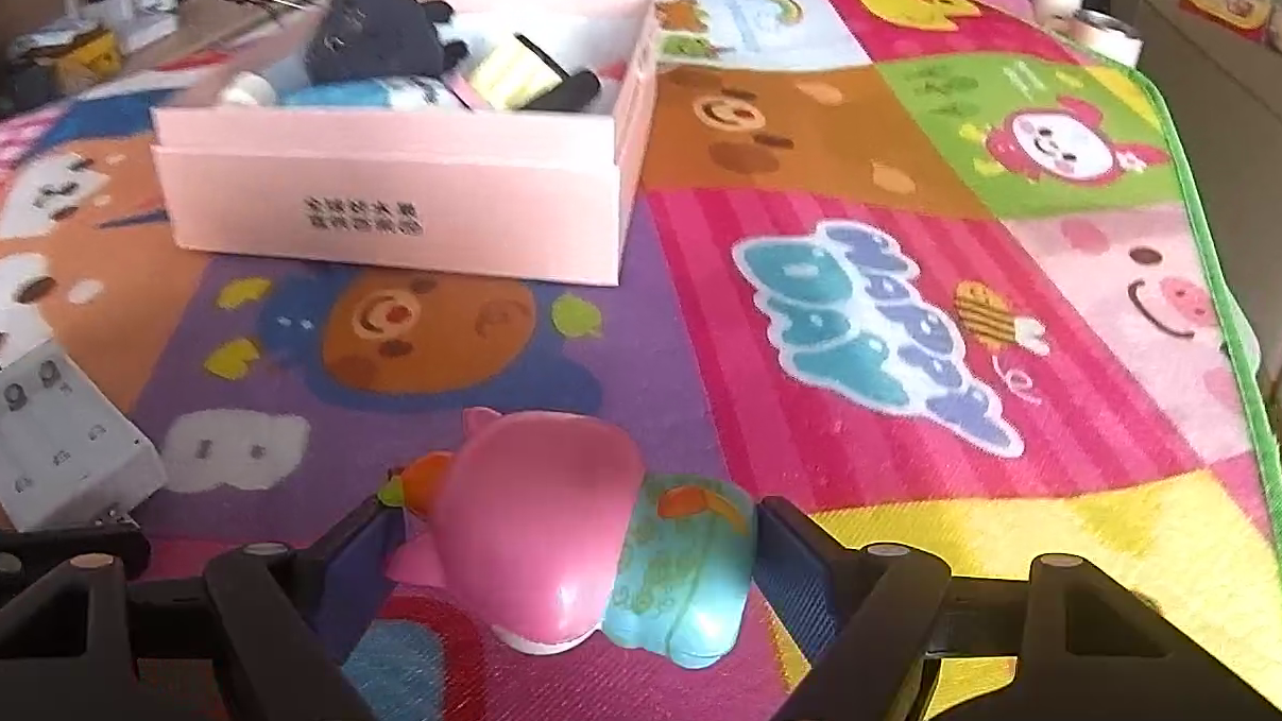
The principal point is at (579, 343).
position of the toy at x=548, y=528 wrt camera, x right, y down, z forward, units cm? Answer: [-0.4, 3.0, 11.4]
